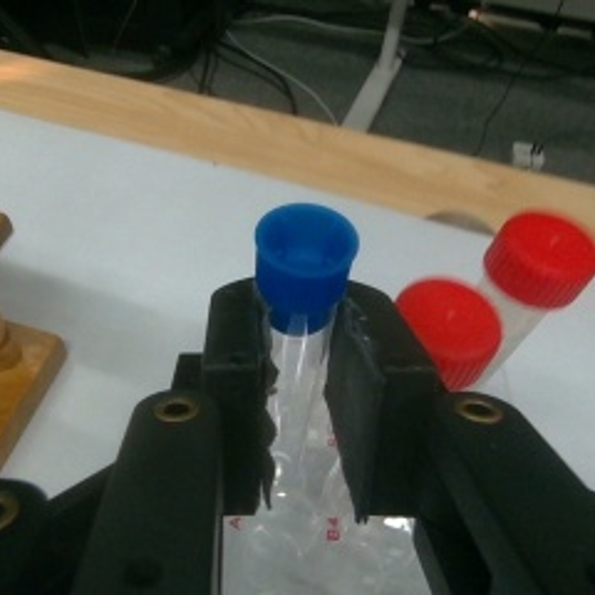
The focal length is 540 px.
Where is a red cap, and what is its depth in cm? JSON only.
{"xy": [449, 316], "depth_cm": 10.1}
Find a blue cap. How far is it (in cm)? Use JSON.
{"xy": [306, 239], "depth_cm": 9.1}
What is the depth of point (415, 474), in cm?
7.8
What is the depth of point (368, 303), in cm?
9.1
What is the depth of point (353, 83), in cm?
157.1
